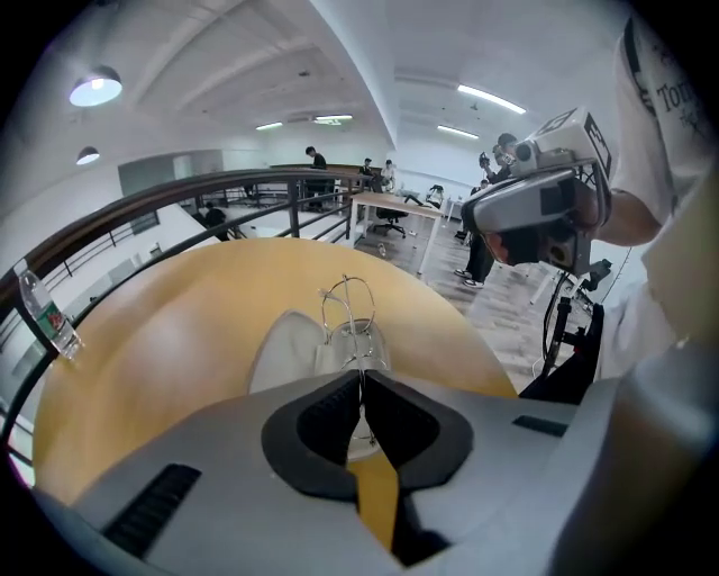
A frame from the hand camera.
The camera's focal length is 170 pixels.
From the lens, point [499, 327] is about 137 cm away.
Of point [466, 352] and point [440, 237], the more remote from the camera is point [440, 237].
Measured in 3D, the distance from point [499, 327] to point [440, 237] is 251 cm.
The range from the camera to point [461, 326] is 30 cm.
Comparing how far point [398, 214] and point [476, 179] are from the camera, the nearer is point [398, 214].
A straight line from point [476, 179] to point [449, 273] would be 469 cm long.
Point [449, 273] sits 215 cm from the camera.
